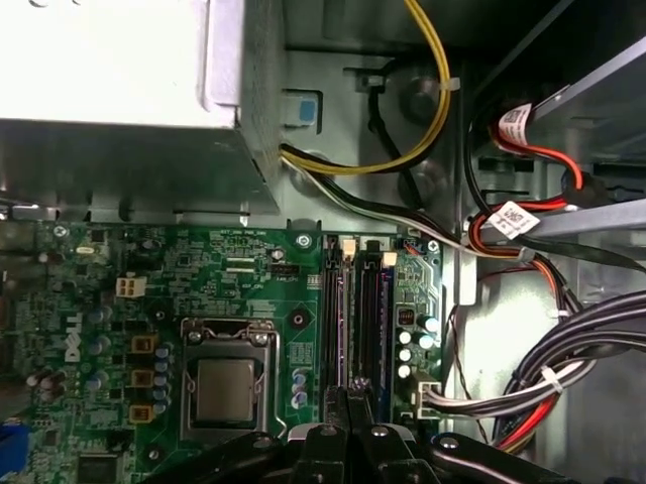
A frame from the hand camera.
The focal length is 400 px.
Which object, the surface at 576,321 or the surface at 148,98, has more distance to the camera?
the surface at 576,321
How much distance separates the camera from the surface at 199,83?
3.2 inches
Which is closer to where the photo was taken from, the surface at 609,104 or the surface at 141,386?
the surface at 609,104
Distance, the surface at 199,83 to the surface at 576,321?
7.0 inches
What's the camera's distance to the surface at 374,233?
8.9 inches
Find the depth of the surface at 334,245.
8.6 inches
